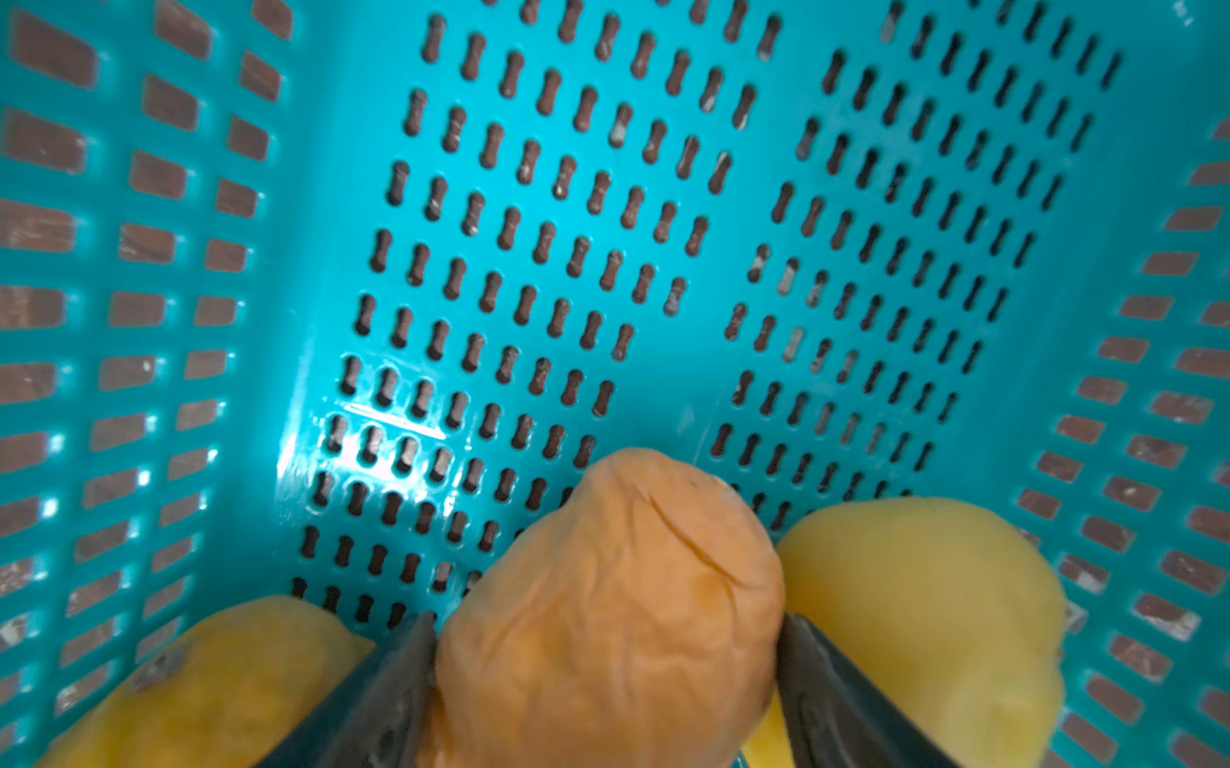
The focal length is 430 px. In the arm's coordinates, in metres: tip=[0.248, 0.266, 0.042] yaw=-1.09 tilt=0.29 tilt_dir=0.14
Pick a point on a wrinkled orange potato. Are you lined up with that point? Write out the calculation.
Wrinkled orange potato: at (613, 571)
Spot straight below the gripper: (603, 633)
Offset right in the picture ≈ 0.000 m
Offset up in the picture ≈ 0.022 m
Picture right, in the arm's axes = (cos(yaw), sin(yaw)) = (cos(-1.09), sin(-1.09)) = (0.462, -0.887)
Picture up, in the arm's axes = (-sin(yaw), cos(yaw)) = (0.887, 0.462)
Move = offset right × picture right + offset up × picture up = 0.000 × (0.462, -0.887) + 0.022 × (0.887, 0.462) = (0.020, 0.010) m
Goal = tip + move = (0.248, 0.266) + (0.020, 0.010) = (0.268, 0.276) m
Length of the move = √(0.020² + 0.010²) = 0.022 m
Lined up (within 0.02 m)? 0.022 ≥ 0.02, so no
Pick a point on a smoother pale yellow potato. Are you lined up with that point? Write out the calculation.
Smoother pale yellow potato: at (932, 597)
Spot straight below the gripper: (603, 633)
Offset right in the picture ≈ 0.066 m
Offset up in the picture ≈ 0.013 m
Picture right, in the arm's axes = (cos(yaw), sin(yaw)) = (cos(-1.09), sin(-1.09)) = (0.462, -0.887)
Picture up, in the arm's axes = (-sin(yaw), cos(yaw)) = (0.887, 0.462)
Move = offset right × picture right + offset up × picture up = 0.066 × (0.462, -0.887) + 0.013 × (0.887, 0.462) = (0.042, -0.053) m
Goal = tip + move = (0.248, 0.266) + (0.042, -0.053) = (0.290, 0.213) m
Length of the move = √(0.042² + (-0.053)²) = 0.068 m
Lined up (within 0.02 m)? 0.068 ≥ 0.02, so no
